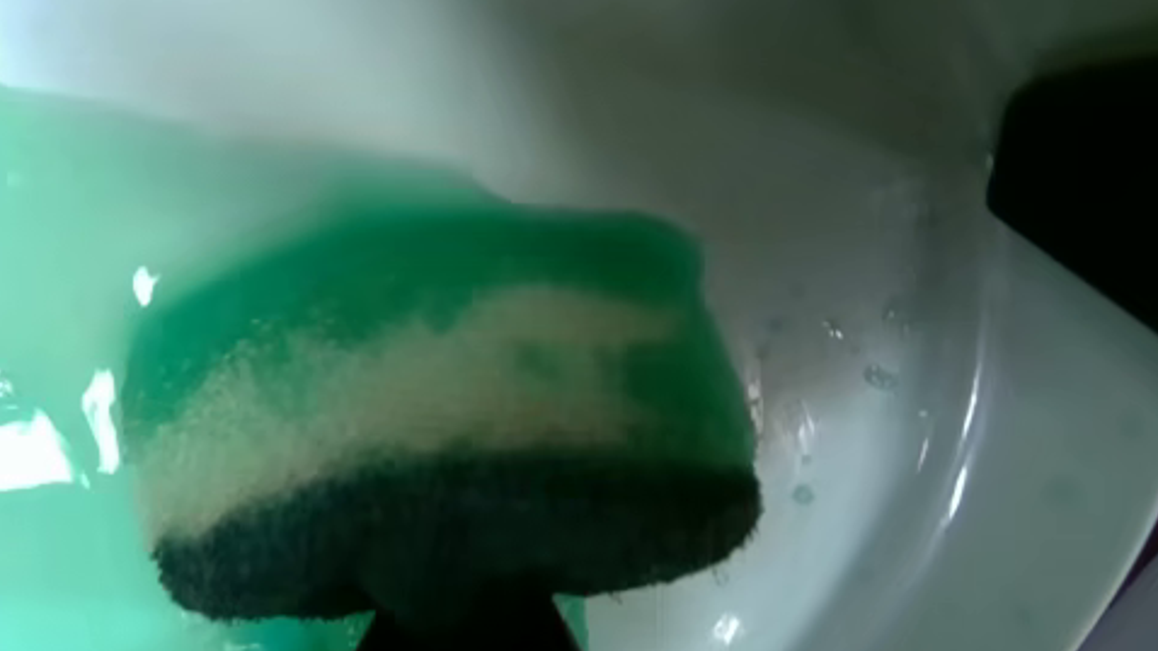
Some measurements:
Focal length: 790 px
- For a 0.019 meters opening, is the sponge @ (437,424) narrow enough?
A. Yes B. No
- B
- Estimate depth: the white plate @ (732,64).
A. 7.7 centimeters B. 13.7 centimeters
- A
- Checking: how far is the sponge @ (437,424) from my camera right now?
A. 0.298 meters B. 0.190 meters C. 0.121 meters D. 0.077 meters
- D
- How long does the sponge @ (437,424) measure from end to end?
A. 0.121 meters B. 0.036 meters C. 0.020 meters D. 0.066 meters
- D
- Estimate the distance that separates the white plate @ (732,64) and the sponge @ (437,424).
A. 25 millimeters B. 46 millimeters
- B
